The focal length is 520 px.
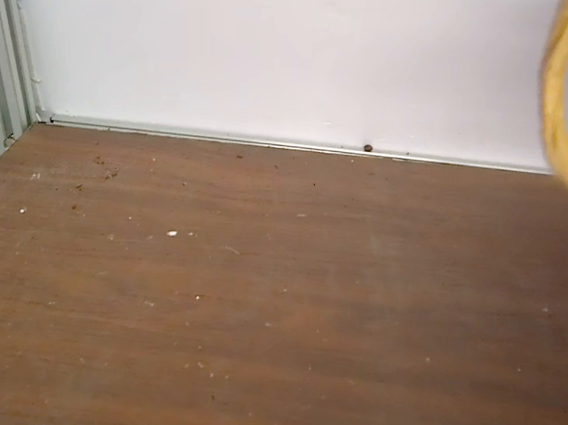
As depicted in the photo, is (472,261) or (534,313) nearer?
(534,313)

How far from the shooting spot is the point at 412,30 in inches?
17.22

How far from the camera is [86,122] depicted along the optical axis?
486 mm

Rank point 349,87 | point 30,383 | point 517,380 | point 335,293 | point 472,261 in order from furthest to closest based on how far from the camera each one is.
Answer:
1. point 349,87
2. point 472,261
3. point 335,293
4. point 517,380
5. point 30,383

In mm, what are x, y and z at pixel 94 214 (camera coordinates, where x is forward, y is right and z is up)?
(353, -130, -1)

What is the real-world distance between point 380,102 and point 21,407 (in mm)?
353

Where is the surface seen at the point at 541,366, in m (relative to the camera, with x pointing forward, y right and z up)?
(0.277, 0.129, -0.072)

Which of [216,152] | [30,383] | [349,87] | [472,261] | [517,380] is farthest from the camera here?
[349,87]

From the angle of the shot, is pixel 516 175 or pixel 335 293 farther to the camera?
pixel 516 175

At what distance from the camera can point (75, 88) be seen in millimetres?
480

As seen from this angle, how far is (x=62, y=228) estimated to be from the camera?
33.7 cm

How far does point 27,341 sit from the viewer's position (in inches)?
10.39

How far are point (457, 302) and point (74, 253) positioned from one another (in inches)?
9.02

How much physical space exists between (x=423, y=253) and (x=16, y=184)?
11.46 inches

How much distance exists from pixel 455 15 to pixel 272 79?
0.529ft

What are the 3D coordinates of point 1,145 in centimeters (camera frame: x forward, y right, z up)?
(42.6, -23.8, 5.3)

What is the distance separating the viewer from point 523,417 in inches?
9.91

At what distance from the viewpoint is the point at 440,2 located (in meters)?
0.427

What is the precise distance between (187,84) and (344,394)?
31.2 centimetres

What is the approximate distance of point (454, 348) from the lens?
0.282 metres

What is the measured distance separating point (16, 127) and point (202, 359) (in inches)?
11.45

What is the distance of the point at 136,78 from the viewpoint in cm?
47.3

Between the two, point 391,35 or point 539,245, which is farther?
point 391,35
